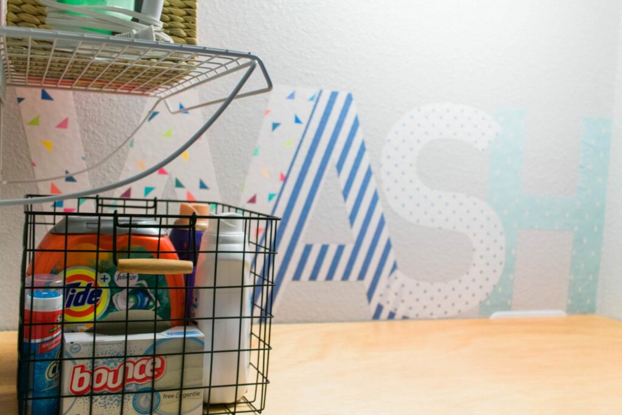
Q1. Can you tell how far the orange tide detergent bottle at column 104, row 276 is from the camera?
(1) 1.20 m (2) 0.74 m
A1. 1

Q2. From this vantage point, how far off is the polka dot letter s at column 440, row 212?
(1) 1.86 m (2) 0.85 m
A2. 1

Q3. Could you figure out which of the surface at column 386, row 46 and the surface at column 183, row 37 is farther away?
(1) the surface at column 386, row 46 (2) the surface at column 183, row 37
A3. 1

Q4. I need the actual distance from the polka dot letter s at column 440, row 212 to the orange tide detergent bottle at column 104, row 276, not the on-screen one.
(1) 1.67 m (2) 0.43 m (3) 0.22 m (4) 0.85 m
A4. 4

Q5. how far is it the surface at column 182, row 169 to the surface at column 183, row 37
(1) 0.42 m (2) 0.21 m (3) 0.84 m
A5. 1

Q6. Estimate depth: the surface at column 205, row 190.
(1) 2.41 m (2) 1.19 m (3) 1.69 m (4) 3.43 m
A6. 3

